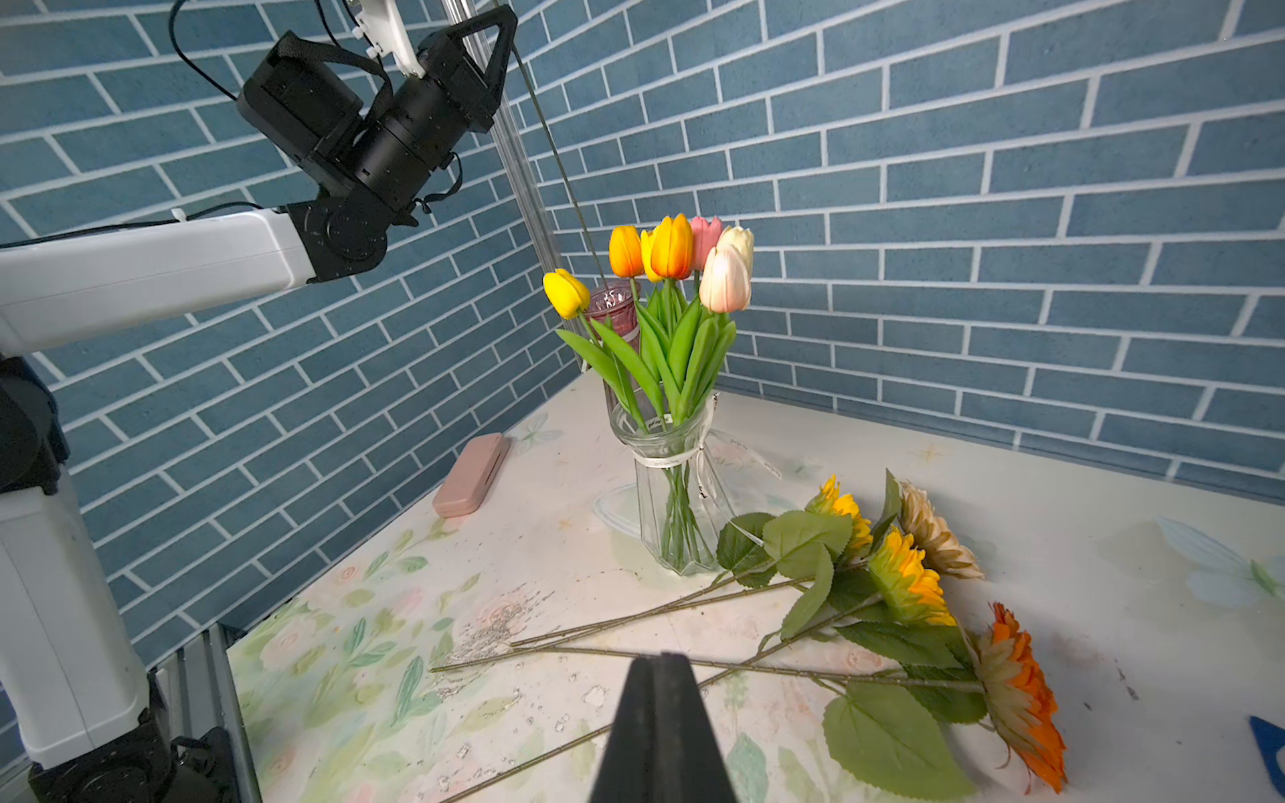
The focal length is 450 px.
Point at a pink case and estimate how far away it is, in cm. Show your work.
Position in the image: (466, 486)
Endpoints: (447, 517), (499, 433)
Size in pixels = sqrt((499 - 447)^2 + (517 - 433)^2) = 99 px
Real size: about 15.6 cm
Depth = focal length * real size / size in pixels = 450 * 15.6 / 99 = 70.9 cm
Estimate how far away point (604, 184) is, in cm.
72.6
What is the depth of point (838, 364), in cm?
63.2
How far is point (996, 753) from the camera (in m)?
0.33
